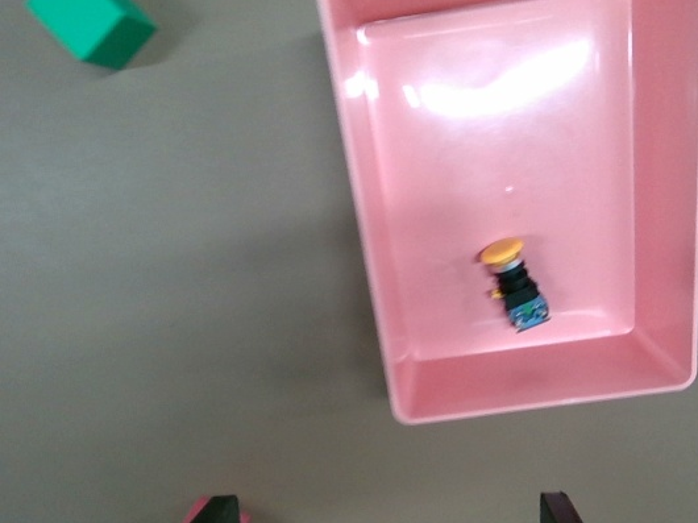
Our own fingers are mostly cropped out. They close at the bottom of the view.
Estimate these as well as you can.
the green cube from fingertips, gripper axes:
9in to the left, 10in up and 9in forward
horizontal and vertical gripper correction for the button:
4in to the right and 2in up
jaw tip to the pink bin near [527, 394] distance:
11in
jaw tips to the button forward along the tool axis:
12in
